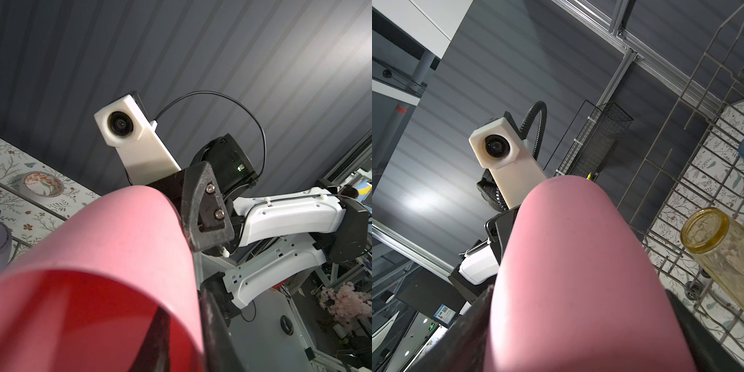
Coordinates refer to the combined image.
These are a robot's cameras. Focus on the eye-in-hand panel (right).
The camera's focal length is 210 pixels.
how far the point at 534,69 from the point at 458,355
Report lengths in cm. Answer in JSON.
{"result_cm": 82.0}

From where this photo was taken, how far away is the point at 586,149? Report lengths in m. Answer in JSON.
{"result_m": 0.750}

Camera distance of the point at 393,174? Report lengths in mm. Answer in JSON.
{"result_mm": 831}

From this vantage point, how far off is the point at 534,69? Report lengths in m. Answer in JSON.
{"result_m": 0.757}

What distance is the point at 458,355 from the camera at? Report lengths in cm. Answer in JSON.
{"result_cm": 6.9}

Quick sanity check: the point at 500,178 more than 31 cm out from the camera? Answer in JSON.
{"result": false}

